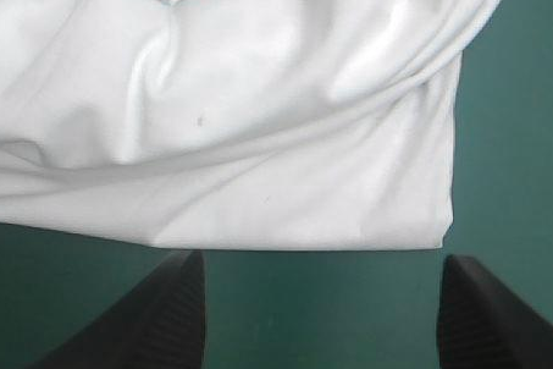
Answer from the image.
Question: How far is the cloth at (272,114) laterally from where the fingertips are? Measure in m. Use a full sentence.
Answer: The lateral move that lines the hand up with the cloth at (272,114) is 0.022 meters left.

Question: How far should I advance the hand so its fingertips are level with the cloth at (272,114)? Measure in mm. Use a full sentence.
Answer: The fingertips would draw level with the cloth at (272,114) after a forward move of 160 millimeters.

